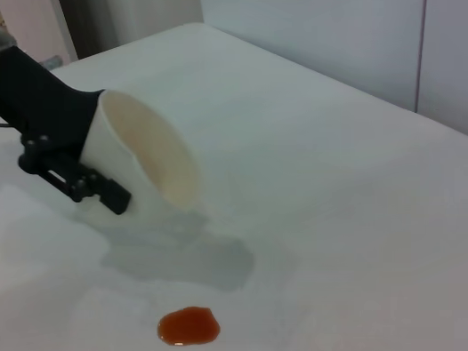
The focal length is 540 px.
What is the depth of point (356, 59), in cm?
61.3
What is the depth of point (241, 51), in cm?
75.8
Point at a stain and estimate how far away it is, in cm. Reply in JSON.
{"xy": [187, 326], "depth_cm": 37.4}
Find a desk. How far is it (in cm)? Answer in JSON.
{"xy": [361, 262], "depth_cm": 40.0}
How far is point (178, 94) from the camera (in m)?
0.675
